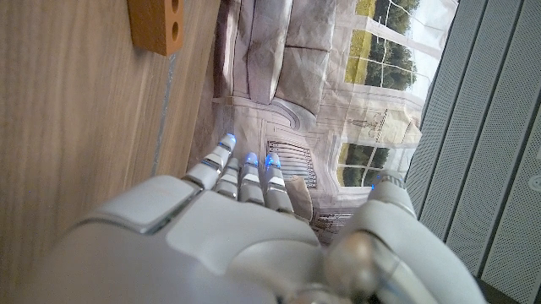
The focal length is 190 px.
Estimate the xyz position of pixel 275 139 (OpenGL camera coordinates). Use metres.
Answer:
(0.007, 0.056, -0.602)

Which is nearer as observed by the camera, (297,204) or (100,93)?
(100,93)

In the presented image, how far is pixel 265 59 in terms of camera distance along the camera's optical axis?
0.620 metres

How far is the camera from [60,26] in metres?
0.139

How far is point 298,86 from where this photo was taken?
25.25 inches

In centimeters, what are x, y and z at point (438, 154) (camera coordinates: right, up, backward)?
(115.5, 2.4, -132.0)

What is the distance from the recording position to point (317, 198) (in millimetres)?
649

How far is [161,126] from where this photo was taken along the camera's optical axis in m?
0.347

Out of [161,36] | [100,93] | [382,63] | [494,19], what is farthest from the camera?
[494,19]

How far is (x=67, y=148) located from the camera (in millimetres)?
166

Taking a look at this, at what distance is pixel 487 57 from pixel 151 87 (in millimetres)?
1879

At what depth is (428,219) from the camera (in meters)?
1.296

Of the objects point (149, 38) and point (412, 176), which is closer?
point (149, 38)

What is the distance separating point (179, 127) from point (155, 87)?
164 millimetres

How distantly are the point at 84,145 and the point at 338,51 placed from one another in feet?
2.149

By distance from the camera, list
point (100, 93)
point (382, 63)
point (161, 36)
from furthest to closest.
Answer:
point (382, 63), point (161, 36), point (100, 93)

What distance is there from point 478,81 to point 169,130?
5.889 feet

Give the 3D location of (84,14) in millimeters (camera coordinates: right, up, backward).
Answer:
(-156, 110, -155)

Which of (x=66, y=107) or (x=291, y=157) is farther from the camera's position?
(x=291, y=157)

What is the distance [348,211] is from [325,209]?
93 millimetres

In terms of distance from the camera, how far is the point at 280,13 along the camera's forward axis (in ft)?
2.032

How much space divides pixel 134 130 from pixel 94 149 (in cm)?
7.1

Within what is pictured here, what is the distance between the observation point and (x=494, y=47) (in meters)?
1.189
